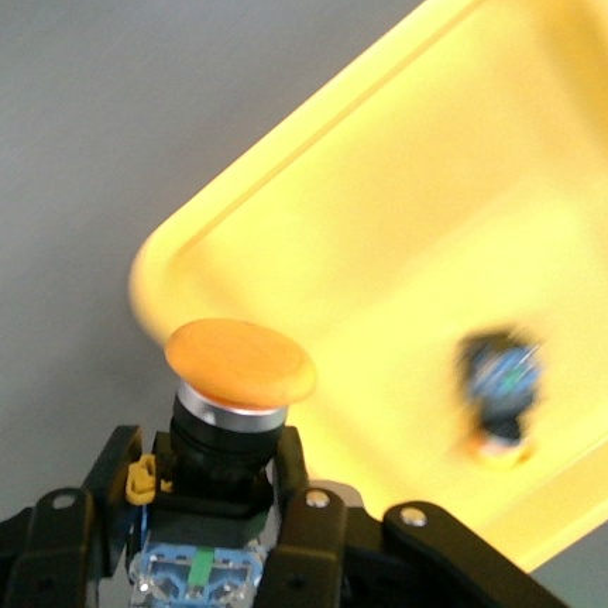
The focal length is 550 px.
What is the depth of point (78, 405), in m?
0.31
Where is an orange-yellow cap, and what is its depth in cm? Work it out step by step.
Location: (243, 364)
Endpoints: (165, 346), (314, 383)
Size in the image = √((314 - 165)² + (383 - 346)²) = 154 px
Real size ≈ 3.8 cm
Distance = focal length · real size / size in the image = 550 · 3.8 / 154 = 13.6 cm
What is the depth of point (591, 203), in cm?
30.1
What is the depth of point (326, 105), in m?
0.24
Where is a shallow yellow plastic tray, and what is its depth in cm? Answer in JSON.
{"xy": [477, 178], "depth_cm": 28.9}
